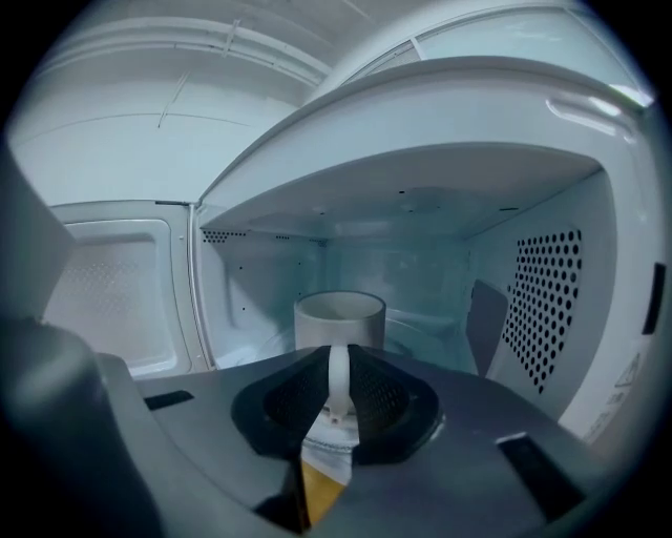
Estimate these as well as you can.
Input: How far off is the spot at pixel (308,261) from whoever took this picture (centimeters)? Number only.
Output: 33.1
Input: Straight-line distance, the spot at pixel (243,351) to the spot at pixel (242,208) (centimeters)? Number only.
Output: 20.2
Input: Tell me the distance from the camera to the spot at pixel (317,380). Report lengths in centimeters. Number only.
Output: 8.8
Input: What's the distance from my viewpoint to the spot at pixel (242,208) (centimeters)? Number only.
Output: 10.1
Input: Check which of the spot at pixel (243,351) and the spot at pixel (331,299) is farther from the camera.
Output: spot at pixel (243,351)
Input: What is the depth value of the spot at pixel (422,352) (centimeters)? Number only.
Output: 20.1
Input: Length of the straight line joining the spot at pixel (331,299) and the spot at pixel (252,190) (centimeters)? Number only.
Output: 11.2
